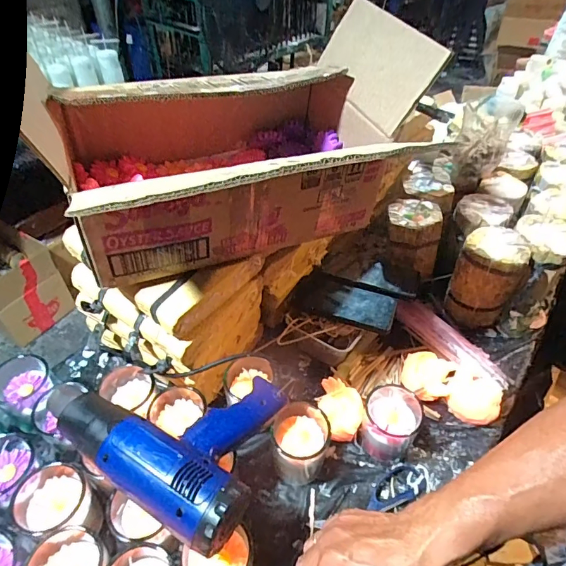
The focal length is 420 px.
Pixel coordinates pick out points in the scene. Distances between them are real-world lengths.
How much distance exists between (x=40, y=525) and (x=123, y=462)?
0.129 metres

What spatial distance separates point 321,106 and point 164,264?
0.308 meters

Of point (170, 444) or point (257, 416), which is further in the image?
point (257, 416)

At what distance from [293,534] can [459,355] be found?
0.350m

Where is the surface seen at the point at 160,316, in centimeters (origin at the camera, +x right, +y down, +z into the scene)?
(-14.0, 3.9, 47.7)

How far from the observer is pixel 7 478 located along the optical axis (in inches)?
18.60

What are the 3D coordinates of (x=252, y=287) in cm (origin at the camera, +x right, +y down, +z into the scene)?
(-4.1, 0.5, 55.3)

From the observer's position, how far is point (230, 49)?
1603 millimetres

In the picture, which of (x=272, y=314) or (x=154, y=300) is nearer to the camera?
(x=154, y=300)

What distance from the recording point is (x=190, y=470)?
0.397 meters

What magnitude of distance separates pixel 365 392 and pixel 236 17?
4.534 feet

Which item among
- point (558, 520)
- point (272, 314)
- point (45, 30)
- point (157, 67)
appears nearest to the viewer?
point (558, 520)

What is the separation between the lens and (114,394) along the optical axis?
0.559 m

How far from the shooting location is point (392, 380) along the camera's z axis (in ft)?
2.065

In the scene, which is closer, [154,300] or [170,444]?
[170,444]

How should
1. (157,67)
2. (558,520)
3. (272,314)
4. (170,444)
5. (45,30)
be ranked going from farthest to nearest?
1. (157,67)
2. (45,30)
3. (272,314)
4. (170,444)
5. (558,520)

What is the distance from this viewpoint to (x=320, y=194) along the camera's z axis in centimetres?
48.5

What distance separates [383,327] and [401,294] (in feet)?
0.252

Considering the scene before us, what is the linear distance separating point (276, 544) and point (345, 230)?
1.298ft

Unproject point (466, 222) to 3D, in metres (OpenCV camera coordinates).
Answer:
(0.299, -0.099, 0.679)

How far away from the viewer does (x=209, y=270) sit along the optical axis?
499mm

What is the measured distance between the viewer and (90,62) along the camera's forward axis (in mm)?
1325

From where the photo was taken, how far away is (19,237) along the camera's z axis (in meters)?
1.540
